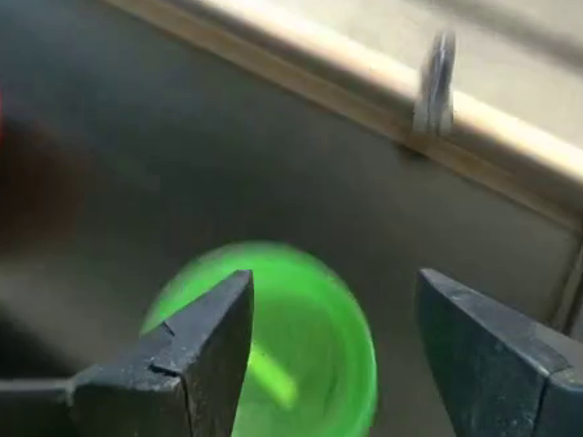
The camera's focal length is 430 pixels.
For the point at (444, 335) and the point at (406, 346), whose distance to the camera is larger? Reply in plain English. The more distant is the point at (406, 346).
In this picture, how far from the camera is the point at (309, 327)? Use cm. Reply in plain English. Looks like 22.9 cm.
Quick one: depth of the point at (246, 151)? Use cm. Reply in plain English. The camera is 29.9 cm from the point at (246, 151).
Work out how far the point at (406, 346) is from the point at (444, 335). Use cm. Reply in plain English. The distance is about 18.9 cm.
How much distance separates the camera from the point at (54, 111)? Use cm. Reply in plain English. Looks like 30.9 cm.
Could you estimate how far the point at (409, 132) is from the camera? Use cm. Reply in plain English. Depth: 31.2 cm.
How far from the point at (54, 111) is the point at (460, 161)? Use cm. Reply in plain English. I get 29.0 cm.
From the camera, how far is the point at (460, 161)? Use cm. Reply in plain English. Around 30.2 cm.
